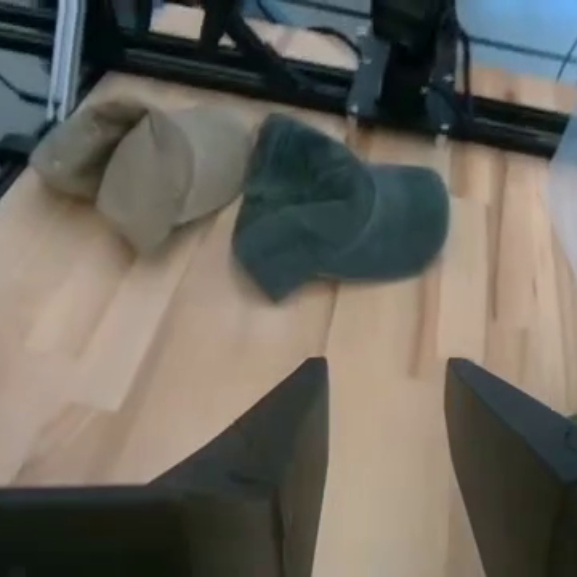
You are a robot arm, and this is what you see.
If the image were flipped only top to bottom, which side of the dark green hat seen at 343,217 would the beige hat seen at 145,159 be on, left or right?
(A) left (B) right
(A) left

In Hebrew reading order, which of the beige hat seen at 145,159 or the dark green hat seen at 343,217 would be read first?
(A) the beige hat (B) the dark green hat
(B) the dark green hat

